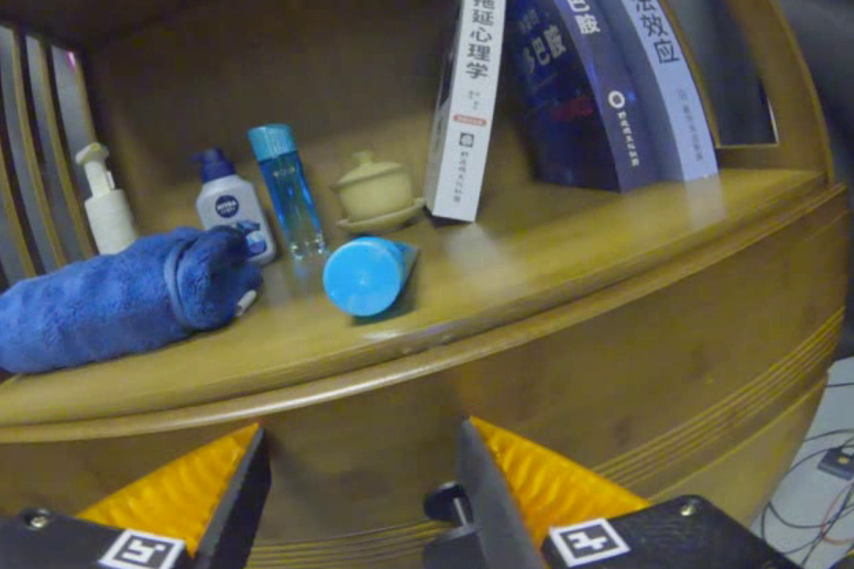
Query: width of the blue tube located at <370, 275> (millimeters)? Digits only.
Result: 34
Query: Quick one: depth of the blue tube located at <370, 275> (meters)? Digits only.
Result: 0.173
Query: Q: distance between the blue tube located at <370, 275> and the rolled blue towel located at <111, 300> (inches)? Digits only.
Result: 5.5
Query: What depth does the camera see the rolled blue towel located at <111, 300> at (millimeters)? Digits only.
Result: 208
